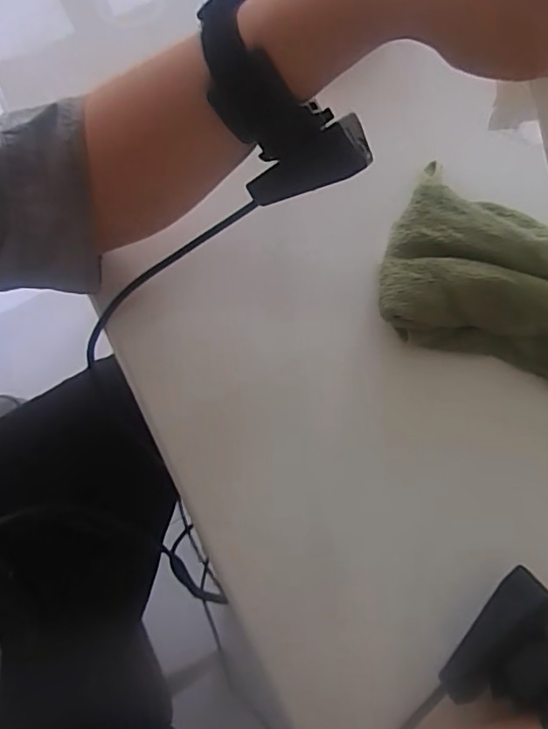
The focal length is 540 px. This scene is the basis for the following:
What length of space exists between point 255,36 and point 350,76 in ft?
0.501

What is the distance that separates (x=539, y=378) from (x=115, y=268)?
291 mm

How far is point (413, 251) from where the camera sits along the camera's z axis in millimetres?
334

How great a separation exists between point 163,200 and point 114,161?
3.4 cm

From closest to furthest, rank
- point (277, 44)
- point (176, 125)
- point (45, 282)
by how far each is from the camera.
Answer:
point (277, 44)
point (176, 125)
point (45, 282)

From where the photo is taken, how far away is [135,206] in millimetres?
330

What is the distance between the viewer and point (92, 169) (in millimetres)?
311

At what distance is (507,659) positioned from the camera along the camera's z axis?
254mm

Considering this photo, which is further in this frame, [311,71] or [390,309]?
[390,309]

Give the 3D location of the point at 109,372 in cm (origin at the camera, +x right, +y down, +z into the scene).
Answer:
(-18.2, 0.6, 64.3)

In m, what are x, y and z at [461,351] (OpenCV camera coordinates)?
(0.125, -0.010, 0.345)

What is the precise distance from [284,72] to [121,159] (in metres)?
0.101

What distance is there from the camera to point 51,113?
1.002 feet

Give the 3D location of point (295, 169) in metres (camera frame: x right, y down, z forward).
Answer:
(0.015, -0.113, 0.307)

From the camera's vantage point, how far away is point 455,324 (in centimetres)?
32.4

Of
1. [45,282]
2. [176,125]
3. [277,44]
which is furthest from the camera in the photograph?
[45,282]

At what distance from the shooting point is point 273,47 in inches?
10.19

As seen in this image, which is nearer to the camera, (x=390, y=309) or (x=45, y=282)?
(x=390, y=309)

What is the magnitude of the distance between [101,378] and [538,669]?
522mm

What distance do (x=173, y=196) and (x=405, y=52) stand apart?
7.63 inches

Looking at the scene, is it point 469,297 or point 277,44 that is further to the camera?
point 469,297

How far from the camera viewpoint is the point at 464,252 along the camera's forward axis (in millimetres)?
327

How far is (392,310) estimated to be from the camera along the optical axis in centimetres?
31.5
